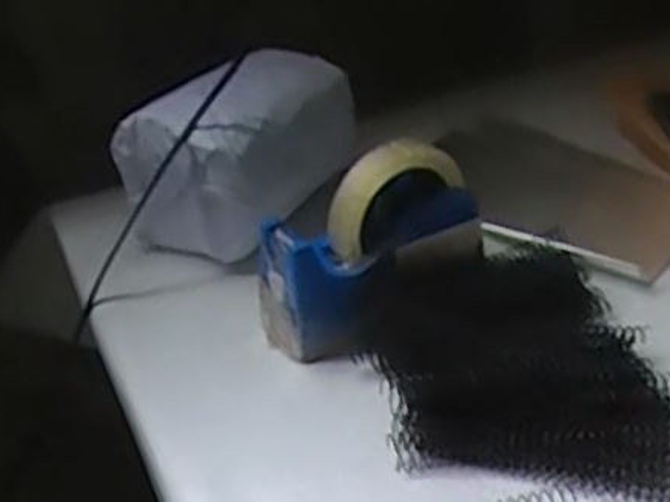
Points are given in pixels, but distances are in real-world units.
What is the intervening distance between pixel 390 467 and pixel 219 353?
157 mm

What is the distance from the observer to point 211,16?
601mm

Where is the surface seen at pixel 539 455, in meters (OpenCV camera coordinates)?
(0.118, 0.117, 0.525)

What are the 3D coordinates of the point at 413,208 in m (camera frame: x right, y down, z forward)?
(0.054, -0.029, 0.625)

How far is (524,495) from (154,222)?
1.149 feet

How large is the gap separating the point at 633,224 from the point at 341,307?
0.410m

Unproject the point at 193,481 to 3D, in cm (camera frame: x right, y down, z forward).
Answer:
(-8.1, 13.2, 52.9)

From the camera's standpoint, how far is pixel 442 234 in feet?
2.101

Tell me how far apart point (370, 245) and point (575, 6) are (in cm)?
70.2

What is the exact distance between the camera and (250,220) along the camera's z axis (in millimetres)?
692

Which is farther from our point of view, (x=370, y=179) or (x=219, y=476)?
(x=370, y=179)

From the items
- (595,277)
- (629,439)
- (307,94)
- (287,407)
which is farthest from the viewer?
(307,94)

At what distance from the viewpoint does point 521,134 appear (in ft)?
2.770

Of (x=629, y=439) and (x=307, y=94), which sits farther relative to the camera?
(x=307, y=94)

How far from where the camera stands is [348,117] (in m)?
0.801

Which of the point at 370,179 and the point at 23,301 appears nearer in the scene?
the point at 370,179

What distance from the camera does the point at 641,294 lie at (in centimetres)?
65.4

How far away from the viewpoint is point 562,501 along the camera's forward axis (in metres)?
0.501

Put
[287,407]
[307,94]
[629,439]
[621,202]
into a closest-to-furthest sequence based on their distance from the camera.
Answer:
1. [629,439]
2. [287,407]
3. [307,94]
4. [621,202]

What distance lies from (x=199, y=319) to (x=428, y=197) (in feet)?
0.614

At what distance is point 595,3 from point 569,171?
0.411 m

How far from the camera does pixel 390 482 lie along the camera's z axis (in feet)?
1.736

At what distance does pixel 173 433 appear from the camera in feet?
1.815
